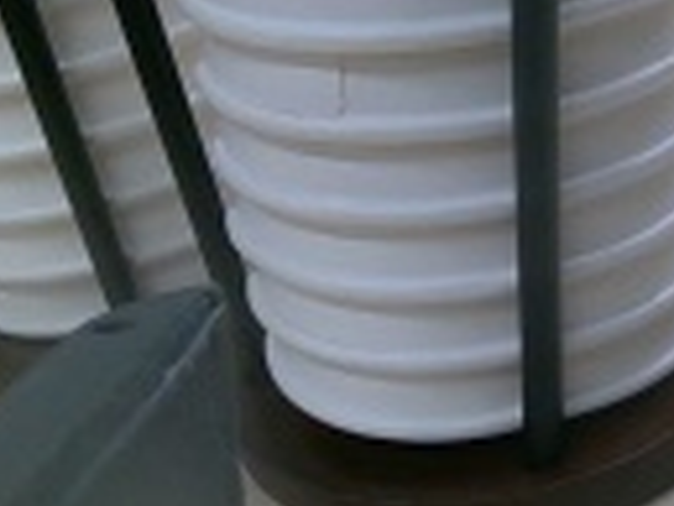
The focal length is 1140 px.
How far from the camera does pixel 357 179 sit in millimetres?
173

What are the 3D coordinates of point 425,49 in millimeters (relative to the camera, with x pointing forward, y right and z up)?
(159, 13, 28)

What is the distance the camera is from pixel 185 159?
0.683 feet

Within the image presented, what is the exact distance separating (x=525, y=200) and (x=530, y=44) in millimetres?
23

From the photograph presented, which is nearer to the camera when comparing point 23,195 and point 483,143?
point 483,143

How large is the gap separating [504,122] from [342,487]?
0.07m

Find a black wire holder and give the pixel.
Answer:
[514,461]

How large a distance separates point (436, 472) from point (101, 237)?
8.8 cm

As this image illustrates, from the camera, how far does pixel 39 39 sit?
0.727 ft

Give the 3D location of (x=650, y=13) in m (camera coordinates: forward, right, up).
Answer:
(0.166, 0.047, 0.036)

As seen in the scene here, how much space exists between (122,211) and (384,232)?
0.09 m

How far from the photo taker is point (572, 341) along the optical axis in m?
0.18

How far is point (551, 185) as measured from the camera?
16.1cm

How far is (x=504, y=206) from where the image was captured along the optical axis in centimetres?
16.7

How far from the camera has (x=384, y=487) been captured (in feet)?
0.64

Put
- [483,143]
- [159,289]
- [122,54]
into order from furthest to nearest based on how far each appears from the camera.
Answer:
[159,289]
[122,54]
[483,143]

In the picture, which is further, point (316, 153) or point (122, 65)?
point (122, 65)

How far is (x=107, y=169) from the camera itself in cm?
24.0
